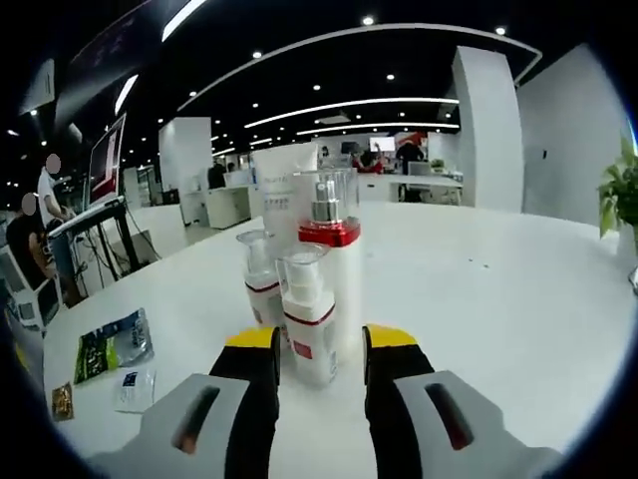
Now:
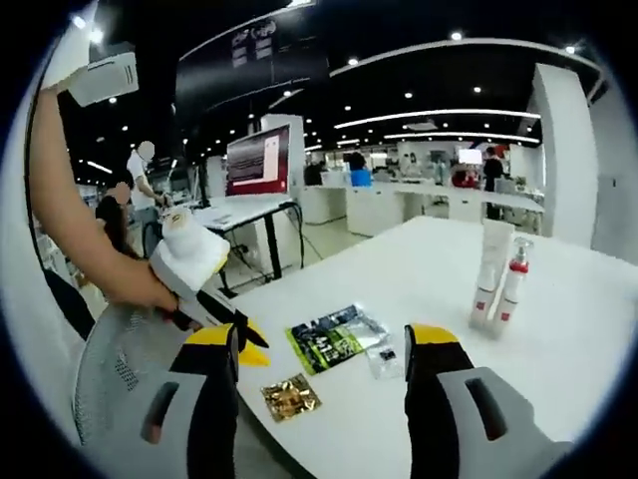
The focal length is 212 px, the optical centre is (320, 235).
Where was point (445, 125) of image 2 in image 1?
[358, 116]
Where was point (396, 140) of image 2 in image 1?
[309, 136]
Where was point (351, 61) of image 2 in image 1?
[256, 54]
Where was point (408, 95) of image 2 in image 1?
[316, 87]
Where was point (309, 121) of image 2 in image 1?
[218, 122]
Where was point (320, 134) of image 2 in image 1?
[231, 135]
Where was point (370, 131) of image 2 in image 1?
[282, 128]
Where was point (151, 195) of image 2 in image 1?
[58, 215]
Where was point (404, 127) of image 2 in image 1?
[316, 122]
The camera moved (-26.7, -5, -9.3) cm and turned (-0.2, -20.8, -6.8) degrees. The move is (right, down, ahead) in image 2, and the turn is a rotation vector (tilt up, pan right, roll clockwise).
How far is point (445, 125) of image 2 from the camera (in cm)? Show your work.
In image 1: (358, 116)
Lens distortion: too large to triangulate
Depth ≈ 430.4 cm
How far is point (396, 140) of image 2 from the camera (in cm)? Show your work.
In image 1: (309, 136)
Lens distortion: too large to triangulate
Depth ≈ 488.3 cm
